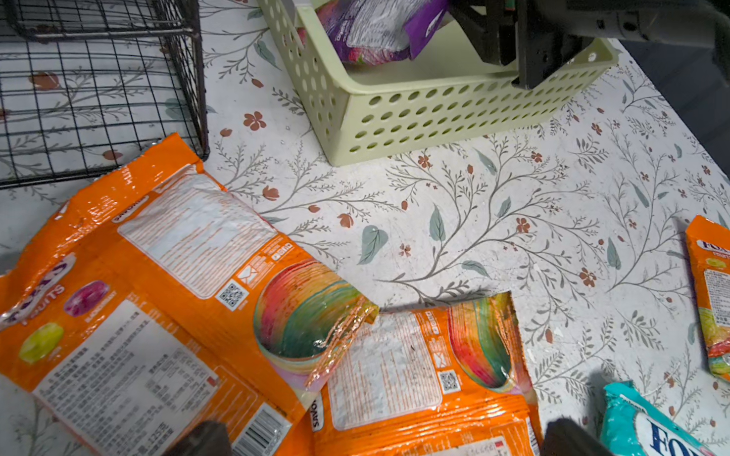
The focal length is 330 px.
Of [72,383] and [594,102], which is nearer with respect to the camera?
[72,383]

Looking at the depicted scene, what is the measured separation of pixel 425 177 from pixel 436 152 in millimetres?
32

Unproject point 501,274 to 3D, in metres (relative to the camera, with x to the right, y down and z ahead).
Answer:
(0.113, 0.036, 0.267)

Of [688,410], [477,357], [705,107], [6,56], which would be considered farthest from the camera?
[705,107]

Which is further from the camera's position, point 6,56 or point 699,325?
point 699,325

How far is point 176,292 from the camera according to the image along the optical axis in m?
0.169

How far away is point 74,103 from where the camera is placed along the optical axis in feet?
0.748

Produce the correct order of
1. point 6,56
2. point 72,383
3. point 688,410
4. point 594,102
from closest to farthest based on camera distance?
point 72,383 < point 6,56 < point 688,410 < point 594,102

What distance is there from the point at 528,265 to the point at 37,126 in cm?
35.6

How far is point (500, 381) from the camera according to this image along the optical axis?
0.196 m

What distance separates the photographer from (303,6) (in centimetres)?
20.7

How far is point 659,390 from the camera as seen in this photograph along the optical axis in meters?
0.263

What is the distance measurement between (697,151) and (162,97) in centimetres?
65.2

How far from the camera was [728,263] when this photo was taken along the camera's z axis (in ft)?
1.096

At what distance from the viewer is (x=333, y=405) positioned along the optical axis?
0.580ft

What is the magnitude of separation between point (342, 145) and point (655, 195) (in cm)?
39.0

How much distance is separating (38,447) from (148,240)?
3.83 inches

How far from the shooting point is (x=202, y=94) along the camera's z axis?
19.0 centimetres

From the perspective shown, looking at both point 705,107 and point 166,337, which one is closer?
point 166,337

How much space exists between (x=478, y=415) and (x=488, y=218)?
0.159 m

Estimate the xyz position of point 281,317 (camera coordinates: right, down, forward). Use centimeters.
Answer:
(-4.4, 4.5, 17.8)

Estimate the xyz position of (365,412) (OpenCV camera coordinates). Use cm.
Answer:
(0.1, 9.3, 17.4)

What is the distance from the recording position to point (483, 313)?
0.736 ft
